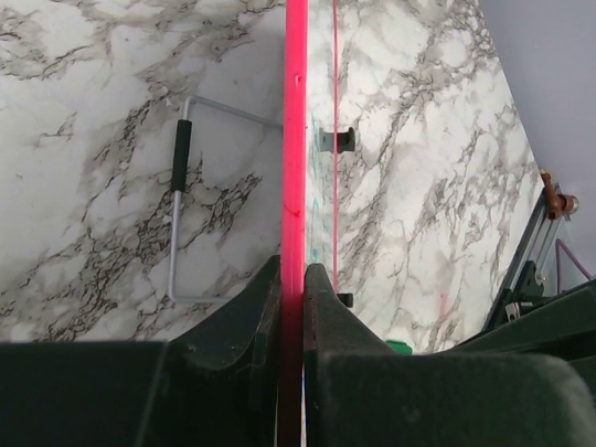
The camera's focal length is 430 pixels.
Depth to the spot at (x=68, y=136), please.
A: 27.3 centimeters
B: 15.8 centimeters
A
Depth estimate for the spot at (x=571, y=80), please.
A: 70.2 centimeters
B: 113.3 centimeters
A
Estimate how far from the lens the spot at (x=358, y=46) is.
A: 47.0 centimeters
B: 93.3 centimeters
A
What distance separates the spot at (x=225, y=129) from the camera?
A: 61.6 centimeters
B: 34.9 centimeters
B
Going by depth from the camera, is the spot at (x=566, y=224) the nearer one relative to the spot at (x=94, y=52)?
A: No
B: Yes
A
Say the depth of the spot at (x=293, y=315).
A: 38.5 centimeters
B: 19.2 centimeters
C: 9.6 centimeters
D: 77.2 centimeters
C
How far from the spot at (x=225, y=129) is the spot at (x=571, y=80)?
A: 64.7 centimeters
B: 114.6 centimeters
A
